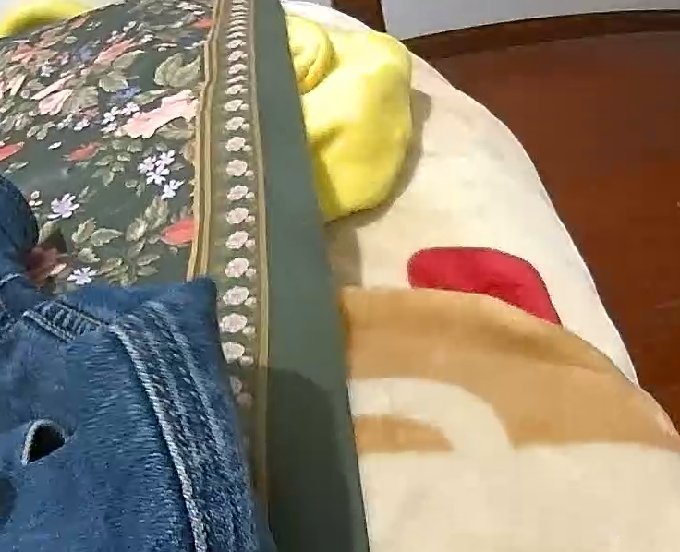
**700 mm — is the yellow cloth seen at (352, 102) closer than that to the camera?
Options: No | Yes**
Yes

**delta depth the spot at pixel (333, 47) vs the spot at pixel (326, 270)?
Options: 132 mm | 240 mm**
132 mm

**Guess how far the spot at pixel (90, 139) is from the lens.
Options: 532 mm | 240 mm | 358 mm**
358 mm

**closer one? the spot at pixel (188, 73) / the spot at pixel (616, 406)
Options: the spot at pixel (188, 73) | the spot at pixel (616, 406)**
the spot at pixel (616, 406)

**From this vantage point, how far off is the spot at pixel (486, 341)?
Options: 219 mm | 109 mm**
219 mm

